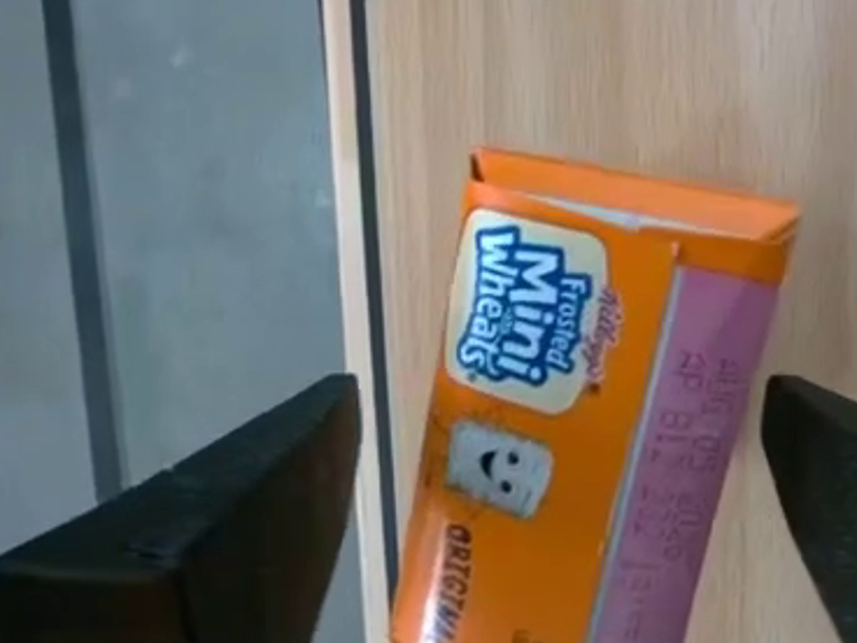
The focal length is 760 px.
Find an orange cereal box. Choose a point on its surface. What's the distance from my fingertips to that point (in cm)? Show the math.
Where the fingertips would meet: pixel (565, 407), depth ~ 11.0 cm
Orange cereal box: pixel (595, 434), depth ~ 8.8 cm
Forward = object depth - fingertip depth = 8.8 - 11.0 = -2.2 cm
Right of the fingertips ~ 0.2 cm
Down from the fingertips ~ 0.0 cm
Total distance = sqrt(forward**2 + right**2 + down**2) = sqrt((-2.2)**2 + 0.2**2 + 0.0**2) = 2.2 cm
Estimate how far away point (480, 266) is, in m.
0.093
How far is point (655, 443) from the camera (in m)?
0.087
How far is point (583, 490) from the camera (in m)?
0.089
